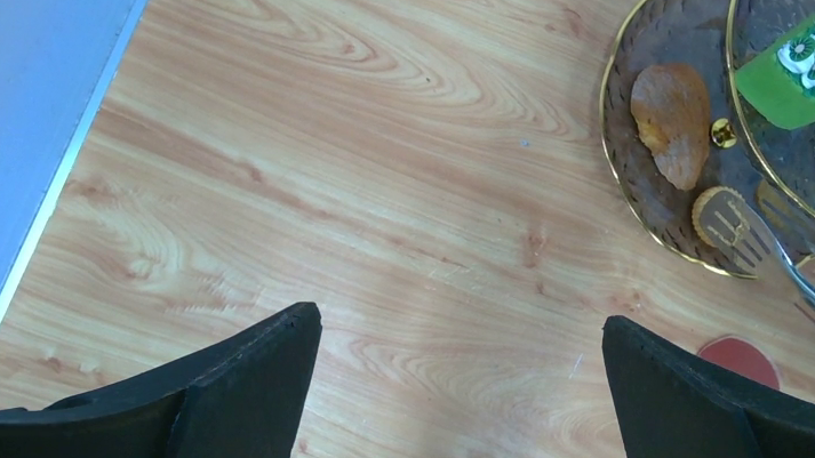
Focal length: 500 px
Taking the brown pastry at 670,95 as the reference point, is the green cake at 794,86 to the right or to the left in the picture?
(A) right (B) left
A
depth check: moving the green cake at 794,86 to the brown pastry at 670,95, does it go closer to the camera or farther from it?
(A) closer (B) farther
B
